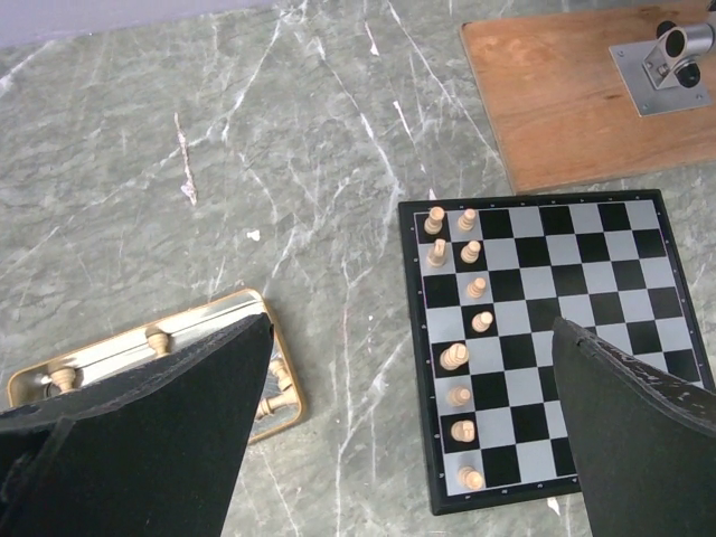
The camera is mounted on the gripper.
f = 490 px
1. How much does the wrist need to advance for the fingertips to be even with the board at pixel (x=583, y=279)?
21.4 centimeters.
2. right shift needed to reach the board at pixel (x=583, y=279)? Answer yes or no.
Yes.
